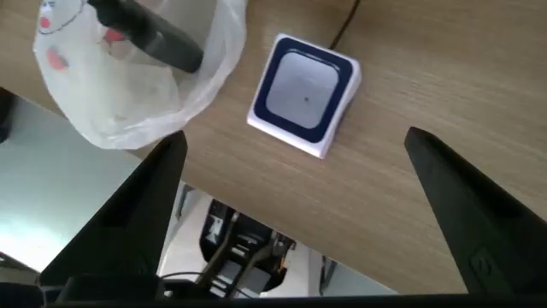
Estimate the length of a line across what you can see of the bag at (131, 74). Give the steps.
Real span: about 21.9 cm
Endpoints: (41, 74), (228, 74)
Span in pixels = 228 - 41 = 187 px
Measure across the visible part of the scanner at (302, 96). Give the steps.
Real span: about 9.9 cm
Endpoints: (283, 141), (323, 47)
Span in pixels = sqrt((323 - 283)^2 + (141 - 47)^2) = 102 px
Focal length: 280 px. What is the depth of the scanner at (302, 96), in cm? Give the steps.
Depth = focal length * real span / span in pixels = 280 * 9.9 / 102 = 27.2 cm
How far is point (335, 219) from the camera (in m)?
0.323
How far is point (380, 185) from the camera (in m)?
0.309
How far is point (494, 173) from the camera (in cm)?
27.6
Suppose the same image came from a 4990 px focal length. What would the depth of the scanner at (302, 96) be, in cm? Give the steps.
Depth = focal length * real span / span in pixels = 4990 * 9.9 / 102 = 484.3 cm
